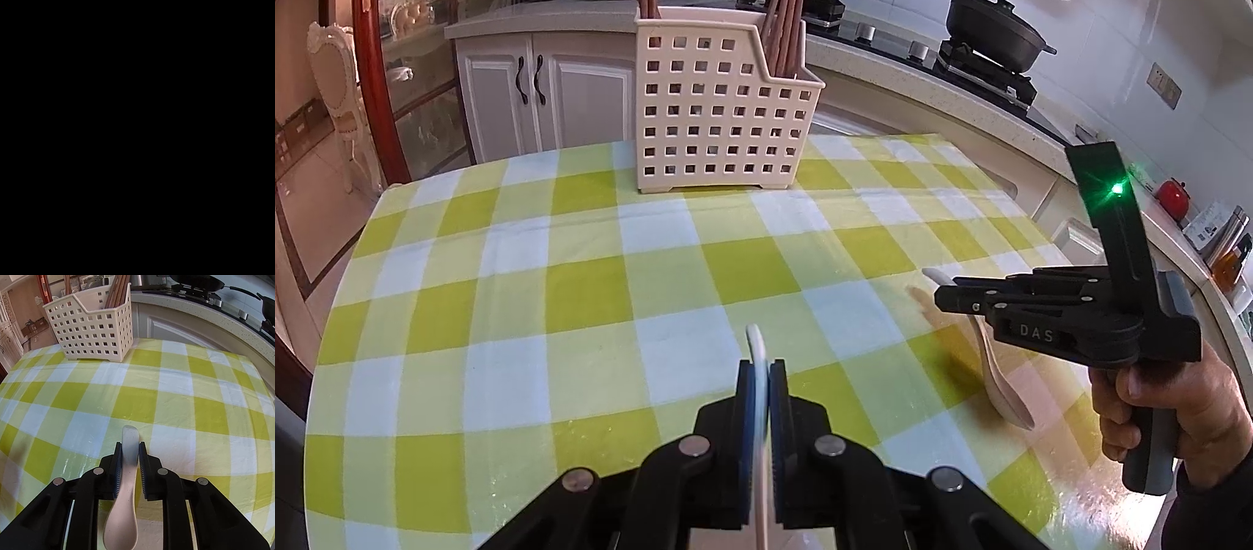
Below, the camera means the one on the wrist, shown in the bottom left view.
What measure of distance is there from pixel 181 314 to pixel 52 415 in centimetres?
48.1

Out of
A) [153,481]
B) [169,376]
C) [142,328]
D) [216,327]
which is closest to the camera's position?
[153,481]

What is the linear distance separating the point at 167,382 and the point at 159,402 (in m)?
0.04

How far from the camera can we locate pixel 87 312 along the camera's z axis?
14.7 cm

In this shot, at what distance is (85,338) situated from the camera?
0.20 m

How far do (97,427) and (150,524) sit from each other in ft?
0.44

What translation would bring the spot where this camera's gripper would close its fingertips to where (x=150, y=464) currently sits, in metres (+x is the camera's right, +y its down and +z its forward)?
(0.016, -0.001, -0.039)

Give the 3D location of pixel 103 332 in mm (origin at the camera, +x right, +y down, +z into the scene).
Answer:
(-54, -133, 181)

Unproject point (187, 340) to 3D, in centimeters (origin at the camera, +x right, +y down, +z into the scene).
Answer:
(19.1, -26.9, 41.4)

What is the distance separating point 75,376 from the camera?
222mm

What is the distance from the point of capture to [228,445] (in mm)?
143

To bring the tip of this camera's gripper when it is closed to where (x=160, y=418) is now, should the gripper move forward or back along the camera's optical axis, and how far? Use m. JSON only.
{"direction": "forward", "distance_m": 0.040}

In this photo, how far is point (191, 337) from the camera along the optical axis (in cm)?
39.3

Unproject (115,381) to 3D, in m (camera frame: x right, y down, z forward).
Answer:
(-0.036, -0.051, 0.207)

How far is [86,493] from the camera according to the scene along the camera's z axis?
0.06 metres

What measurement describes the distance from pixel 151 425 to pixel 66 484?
12.0cm

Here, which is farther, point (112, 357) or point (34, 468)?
point (112, 357)

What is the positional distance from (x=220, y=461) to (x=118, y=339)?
23.4cm

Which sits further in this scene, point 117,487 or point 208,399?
point 208,399

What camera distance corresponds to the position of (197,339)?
0.38 metres

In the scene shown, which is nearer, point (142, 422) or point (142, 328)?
point (142, 422)

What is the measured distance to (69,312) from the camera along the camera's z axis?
14.8 centimetres

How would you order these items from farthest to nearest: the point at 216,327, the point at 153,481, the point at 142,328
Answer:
1. the point at 142,328
2. the point at 216,327
3. the point at 153,481

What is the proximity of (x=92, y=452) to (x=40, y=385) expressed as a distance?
0.652 feet

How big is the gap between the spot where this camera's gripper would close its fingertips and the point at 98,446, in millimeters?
46

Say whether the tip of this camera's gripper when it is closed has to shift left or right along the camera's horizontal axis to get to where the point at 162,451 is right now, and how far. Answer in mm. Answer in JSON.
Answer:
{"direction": "right", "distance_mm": 36}

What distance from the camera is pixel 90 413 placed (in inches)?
6.90
